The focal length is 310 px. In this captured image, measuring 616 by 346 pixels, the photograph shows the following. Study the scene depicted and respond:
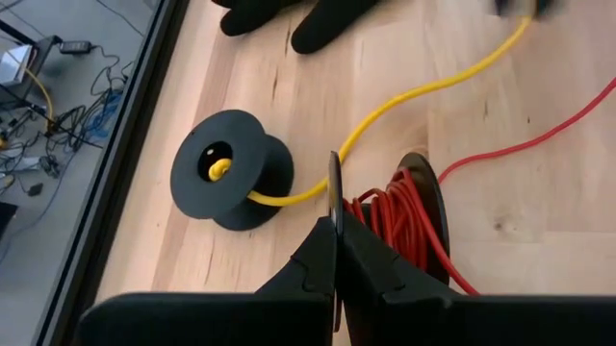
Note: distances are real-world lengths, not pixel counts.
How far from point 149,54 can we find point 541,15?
0.971ft

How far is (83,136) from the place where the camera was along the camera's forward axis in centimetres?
172.0

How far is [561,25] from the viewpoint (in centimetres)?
16.1

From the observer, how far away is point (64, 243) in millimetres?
1465

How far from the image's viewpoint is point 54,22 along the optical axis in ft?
8.202

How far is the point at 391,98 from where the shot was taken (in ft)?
0.607

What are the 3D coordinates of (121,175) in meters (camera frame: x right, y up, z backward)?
(-0.153, 0.000, -0.251)

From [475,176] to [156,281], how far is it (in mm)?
204

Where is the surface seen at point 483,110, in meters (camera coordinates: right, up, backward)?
(0.090, 0.034, -0.161)

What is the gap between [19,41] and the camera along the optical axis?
2.115 meters

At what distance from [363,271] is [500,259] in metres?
0.097

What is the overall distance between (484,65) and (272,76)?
0.139 meters

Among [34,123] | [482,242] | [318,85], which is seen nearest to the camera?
[482,242]

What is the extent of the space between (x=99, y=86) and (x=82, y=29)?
2.544ft

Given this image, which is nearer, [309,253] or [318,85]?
[309,253]

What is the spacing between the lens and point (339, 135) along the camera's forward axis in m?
0.191

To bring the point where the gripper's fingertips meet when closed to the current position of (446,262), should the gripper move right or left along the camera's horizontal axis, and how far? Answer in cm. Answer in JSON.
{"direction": "right", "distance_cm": 3.4}

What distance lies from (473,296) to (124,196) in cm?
27.0

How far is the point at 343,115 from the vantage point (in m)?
0.194

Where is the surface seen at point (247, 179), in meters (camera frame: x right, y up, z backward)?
(-0.033, -0.002, -0.163)

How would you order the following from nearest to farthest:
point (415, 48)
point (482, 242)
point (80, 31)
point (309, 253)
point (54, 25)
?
1. point (309, 253)
2. point (482, 242)
3. point (415, 48)
4. point (80, 31)
5. point (54, 25)

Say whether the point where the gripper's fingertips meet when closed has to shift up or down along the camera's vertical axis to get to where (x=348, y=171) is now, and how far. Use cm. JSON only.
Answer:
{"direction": "up", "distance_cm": 2.2}

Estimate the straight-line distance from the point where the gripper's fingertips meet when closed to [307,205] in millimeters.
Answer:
73

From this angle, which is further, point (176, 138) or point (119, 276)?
point (176, 138)

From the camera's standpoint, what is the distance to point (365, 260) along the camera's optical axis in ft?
0.234

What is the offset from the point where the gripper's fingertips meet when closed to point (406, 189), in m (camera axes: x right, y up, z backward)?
(0.027, 0.014, -0.010)

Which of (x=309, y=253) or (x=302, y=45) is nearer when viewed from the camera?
(x=309, y=253)
